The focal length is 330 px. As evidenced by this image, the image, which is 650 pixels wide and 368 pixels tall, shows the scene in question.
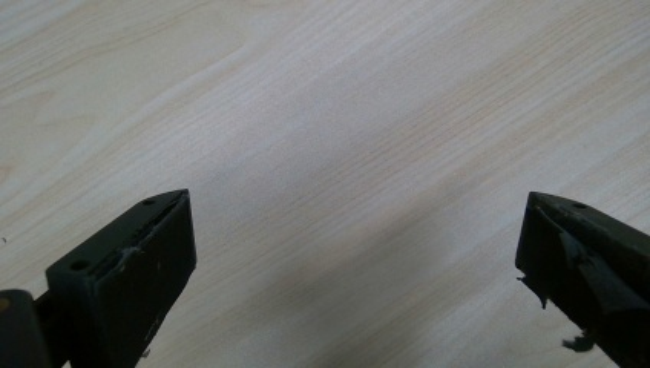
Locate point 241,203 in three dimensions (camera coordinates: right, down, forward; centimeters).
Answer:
(-3.4, 0.8, 13.4)

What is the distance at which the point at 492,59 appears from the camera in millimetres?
140

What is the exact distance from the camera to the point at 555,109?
0.135 meters

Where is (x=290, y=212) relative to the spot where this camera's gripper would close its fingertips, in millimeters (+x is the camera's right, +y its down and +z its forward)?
(-23, 4, 19)

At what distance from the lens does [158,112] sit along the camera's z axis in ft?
0.465

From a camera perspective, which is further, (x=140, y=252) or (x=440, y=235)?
(x=440, y=235)

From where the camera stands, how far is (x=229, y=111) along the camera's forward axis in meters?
0.141

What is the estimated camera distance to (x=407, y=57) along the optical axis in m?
0.141

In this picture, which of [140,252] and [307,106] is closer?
[140,252]

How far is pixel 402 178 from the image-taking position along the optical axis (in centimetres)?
13.2

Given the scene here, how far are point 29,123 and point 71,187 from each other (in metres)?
0.036

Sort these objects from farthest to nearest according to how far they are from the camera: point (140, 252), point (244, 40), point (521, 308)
point (244, 40)
point (521, 308)
point (140, 252)

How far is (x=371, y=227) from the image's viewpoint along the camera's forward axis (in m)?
0.130

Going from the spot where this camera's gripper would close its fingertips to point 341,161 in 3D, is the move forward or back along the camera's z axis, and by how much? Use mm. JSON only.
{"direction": "forward", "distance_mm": 21}

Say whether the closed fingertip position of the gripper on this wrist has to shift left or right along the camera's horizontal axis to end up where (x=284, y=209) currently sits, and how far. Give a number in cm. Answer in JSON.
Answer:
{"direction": "left", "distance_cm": 2.6}

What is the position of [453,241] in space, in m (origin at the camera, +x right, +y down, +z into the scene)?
(0.049, 0.022, 0.127)

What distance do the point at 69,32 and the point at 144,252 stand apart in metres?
0.142

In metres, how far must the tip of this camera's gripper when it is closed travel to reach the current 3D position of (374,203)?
0.020

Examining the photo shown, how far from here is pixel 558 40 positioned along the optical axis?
0.140 metres

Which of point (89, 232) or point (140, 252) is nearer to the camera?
point (140, 252)

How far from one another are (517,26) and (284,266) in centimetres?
14.0

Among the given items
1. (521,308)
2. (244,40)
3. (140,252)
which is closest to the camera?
(140,252)

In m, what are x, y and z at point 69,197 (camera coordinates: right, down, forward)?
(-0.106, 0.005, 0.137)

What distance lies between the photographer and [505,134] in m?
0.134

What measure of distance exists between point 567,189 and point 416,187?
0.059 meters

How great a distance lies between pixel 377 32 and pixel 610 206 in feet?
0.380

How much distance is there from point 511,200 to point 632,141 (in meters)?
0.054
